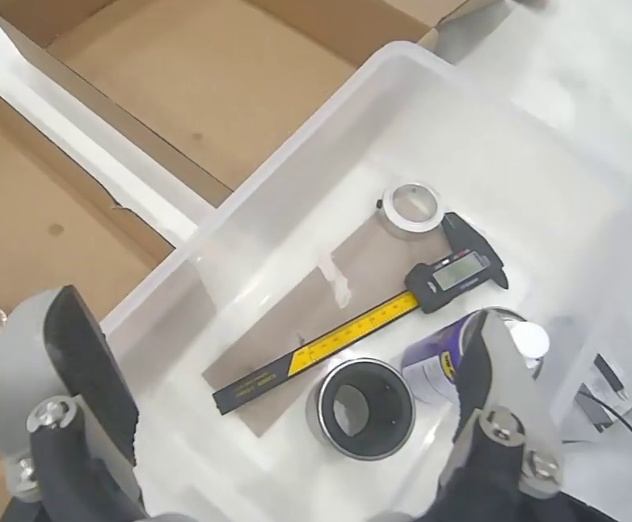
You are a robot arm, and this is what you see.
From where the picture was taken, the black sleeve at pixel <365, 409> is about 25.8 centimeters away.
The scene depth at the spray can at pixel <430, 364> is 22.1 centimeters.
For the caliper at pixel <362, 326> versus pixel <520, 442>, closer to the camera is pixel <520, 442>.
The distance from the brown cardboard sheet at pixel <275, 326> to the spray can at pixel <430, 364> is 11.1 centimeters.
Between pixel <418, 40> and pixel <474, 145>, the one lying at greater depth is pixel <418, 40>.
Along the camera's viewing axis, the brown cardboard sheet at pixel <275, 326> is 27.8 centimeters out.
The camera sees pixel <587, 208> at a depth of 26.7 centimeters.
